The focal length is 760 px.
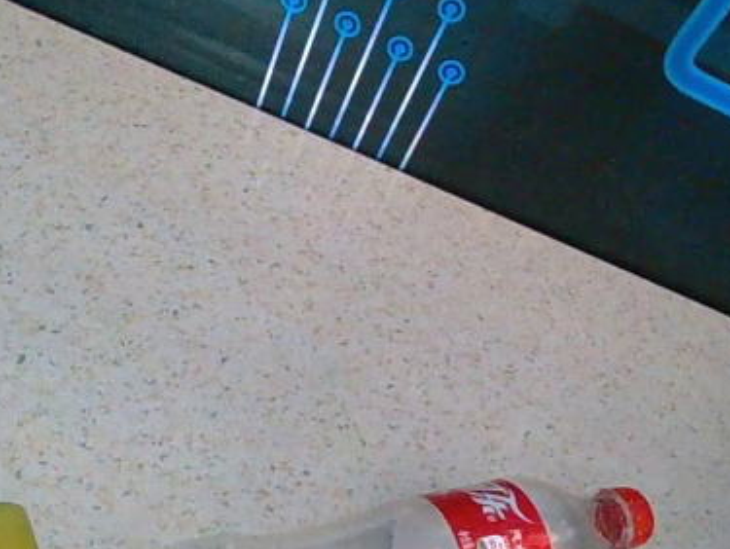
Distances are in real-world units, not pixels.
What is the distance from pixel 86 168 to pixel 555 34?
0.292 metres

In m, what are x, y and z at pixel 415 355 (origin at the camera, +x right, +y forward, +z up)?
(0.030, 0.443, -0.047)

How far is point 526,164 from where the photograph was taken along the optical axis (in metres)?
0.528

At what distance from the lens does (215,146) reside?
1.623ft

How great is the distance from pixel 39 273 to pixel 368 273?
0.611 ft

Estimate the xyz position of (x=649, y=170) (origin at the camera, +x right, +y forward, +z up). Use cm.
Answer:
(19.5, 51.1, 7.1)

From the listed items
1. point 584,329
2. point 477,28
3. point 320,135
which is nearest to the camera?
point 477,28

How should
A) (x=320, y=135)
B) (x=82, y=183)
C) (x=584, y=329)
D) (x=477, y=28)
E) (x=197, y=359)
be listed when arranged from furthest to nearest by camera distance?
(x=320, y=135) > (x=584, y=329) > (x=477, y=28) > (x=82, y=183) > (x=197, y=359)

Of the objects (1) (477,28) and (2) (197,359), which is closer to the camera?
(2) (197,359)

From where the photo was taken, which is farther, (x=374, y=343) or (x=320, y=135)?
(x=320, y=135)

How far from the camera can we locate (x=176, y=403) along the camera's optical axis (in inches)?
14.64

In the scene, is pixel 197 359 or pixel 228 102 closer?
pixel 197 359

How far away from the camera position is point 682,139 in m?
0.490

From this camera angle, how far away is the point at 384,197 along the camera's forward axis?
1.710ft

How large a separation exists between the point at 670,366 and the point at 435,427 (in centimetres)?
20.2

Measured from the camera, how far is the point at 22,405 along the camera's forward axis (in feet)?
1.131

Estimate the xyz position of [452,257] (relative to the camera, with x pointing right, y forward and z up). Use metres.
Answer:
(0.059, 0.508, 0.011)

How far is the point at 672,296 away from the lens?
22.32 inches

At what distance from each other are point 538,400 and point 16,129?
346 millimetres

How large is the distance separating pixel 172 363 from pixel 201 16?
0.796 ft

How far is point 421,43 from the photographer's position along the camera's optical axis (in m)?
0.481

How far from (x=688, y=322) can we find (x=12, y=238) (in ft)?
1.491

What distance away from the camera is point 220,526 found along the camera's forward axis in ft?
1.132
